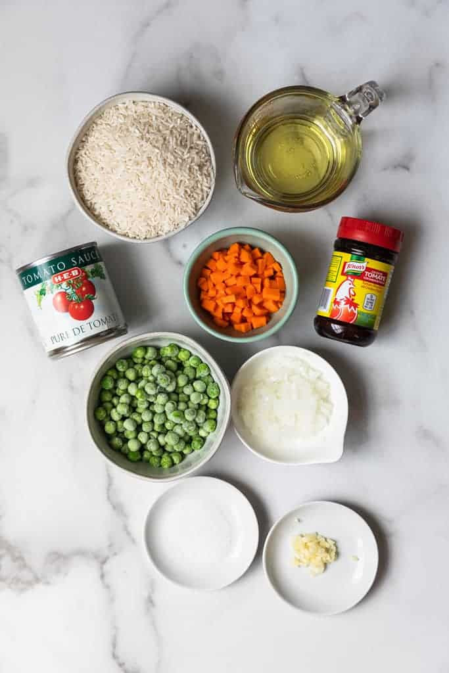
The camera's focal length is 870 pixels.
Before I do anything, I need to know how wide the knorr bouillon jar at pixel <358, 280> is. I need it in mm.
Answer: Approx. 50 millimetres.
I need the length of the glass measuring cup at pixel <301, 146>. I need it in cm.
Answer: Approx. 14 centimetres.
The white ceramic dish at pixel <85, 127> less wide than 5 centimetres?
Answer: No.
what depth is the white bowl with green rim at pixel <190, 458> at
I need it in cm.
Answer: Approx. 72 centimetres.
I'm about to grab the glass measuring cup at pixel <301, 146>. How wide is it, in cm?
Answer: Approx. 10 centimetres.
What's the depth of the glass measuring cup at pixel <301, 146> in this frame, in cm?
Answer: Approx. 71 centimetres.
